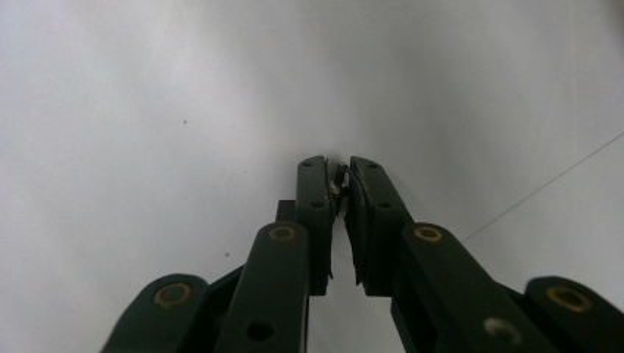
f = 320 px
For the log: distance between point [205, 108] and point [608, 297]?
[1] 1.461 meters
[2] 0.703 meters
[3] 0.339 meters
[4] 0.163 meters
[4] 0.163 meters
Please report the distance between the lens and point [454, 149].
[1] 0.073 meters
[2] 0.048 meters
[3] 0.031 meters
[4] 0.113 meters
[4] 0.113 meters
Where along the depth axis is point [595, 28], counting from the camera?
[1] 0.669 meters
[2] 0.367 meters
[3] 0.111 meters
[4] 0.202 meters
[3] 0.111 meters
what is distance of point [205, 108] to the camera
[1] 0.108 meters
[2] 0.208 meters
[1] 0.108 meters
